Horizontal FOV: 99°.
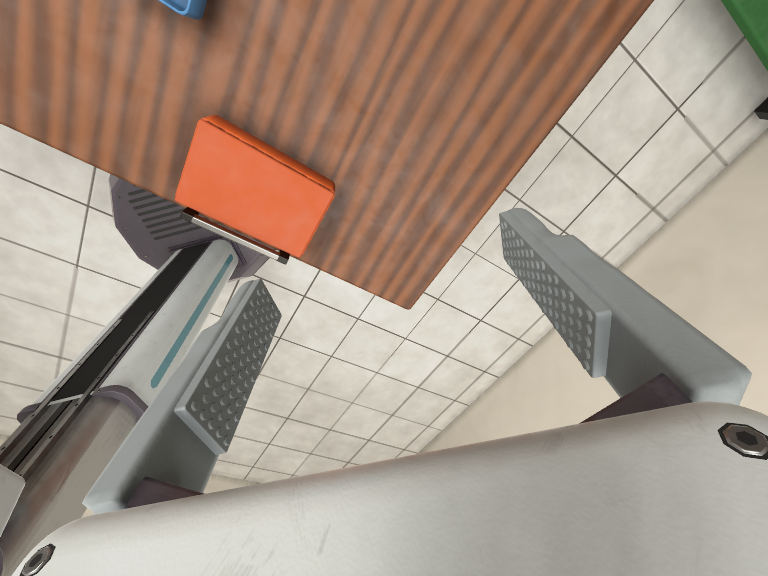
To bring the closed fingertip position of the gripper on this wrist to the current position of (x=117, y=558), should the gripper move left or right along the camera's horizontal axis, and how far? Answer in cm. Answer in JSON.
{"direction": "left", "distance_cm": 3.5}

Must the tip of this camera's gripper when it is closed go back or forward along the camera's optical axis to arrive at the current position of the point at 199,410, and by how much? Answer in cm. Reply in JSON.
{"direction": "back", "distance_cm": 5.3}

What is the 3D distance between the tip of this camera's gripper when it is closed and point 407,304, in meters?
0.554

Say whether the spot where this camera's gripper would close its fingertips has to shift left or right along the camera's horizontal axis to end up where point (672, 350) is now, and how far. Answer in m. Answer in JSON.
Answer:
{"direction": "right", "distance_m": 0.054}

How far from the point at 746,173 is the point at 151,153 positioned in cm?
209.0

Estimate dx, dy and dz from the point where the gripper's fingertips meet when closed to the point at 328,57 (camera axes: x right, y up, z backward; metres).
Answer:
(-0.075, 0.307, -0.306)

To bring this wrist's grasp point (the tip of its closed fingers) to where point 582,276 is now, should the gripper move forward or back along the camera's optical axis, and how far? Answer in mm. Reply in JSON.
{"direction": "back", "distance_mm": 61}

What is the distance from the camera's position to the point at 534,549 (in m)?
0.034

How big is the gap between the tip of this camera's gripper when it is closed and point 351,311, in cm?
155.3

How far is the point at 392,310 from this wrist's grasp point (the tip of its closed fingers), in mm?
1568

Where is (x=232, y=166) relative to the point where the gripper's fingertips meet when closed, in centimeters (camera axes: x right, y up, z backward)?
(-21.0, 16.1, -31.4)

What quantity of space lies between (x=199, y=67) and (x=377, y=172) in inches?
10.94

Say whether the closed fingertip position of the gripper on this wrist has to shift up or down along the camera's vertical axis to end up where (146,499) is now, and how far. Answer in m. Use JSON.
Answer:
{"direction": "down", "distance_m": 0.054}

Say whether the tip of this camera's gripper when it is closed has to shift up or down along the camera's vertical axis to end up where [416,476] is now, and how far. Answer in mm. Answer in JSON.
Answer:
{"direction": "down", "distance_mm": 33}

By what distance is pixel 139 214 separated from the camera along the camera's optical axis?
3.511 ft

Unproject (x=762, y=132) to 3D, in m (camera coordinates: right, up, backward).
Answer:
(1.600, 0.657, -1.396)

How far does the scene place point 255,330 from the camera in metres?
0.131

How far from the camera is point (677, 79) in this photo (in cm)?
125.0

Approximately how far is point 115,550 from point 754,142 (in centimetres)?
221.2

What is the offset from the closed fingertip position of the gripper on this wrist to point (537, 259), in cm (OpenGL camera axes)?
(4.9, 0.0, 4.3)
